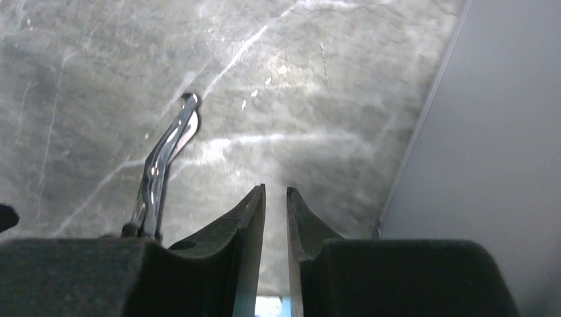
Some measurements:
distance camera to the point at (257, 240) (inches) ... 4.5
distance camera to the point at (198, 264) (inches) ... 1.7
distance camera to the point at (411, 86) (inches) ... 5.9
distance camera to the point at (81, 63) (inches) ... 7.0
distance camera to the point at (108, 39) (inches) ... 6.7
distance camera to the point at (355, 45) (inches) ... 5.9
